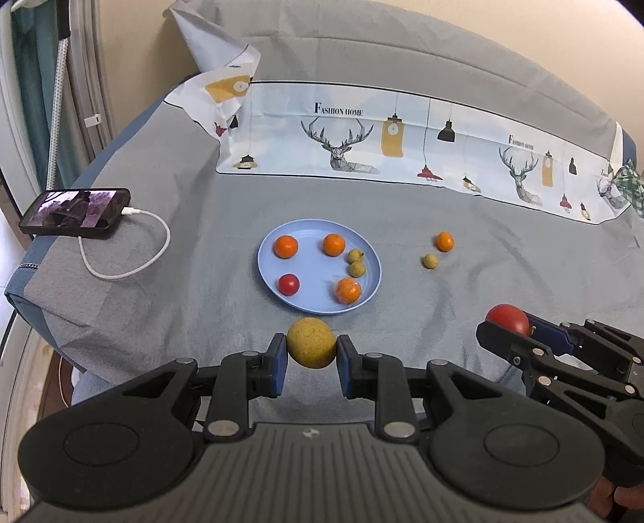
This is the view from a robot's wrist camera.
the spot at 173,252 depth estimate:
390 millimetres.
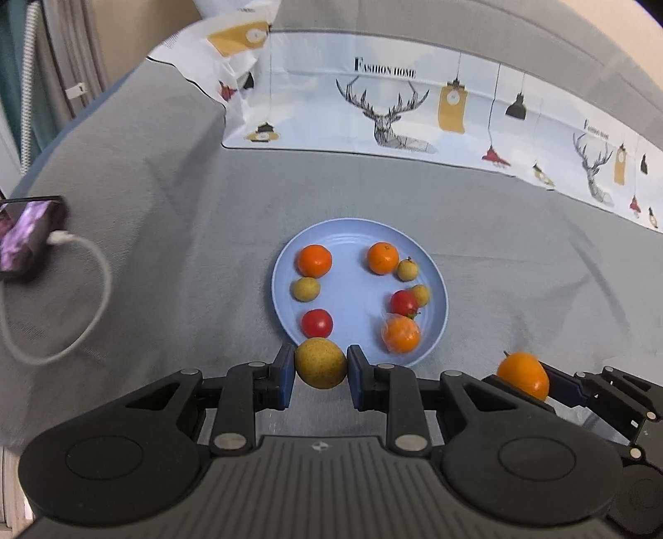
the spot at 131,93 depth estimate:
280 millimetres.
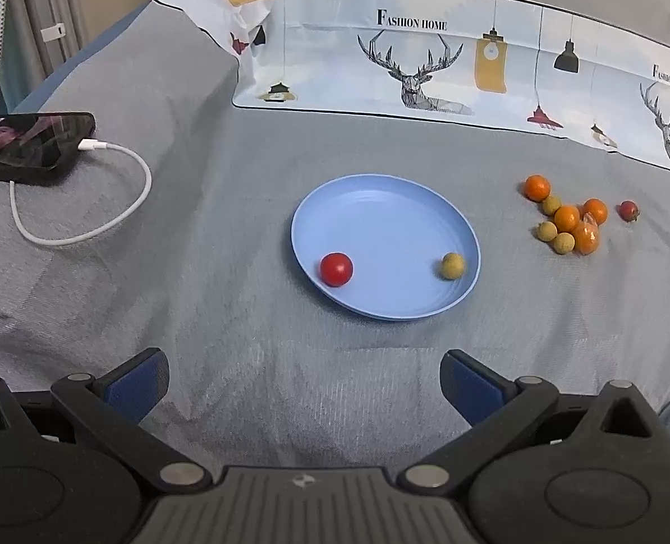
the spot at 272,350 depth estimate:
352 millimetres.
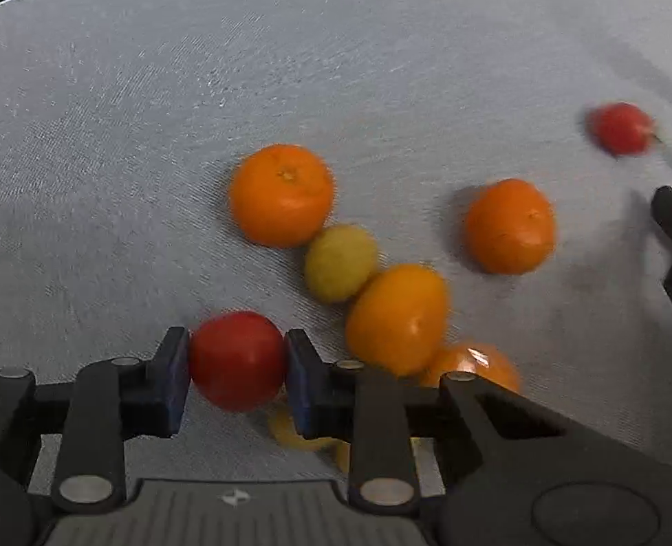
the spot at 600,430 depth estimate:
196 millimetres.
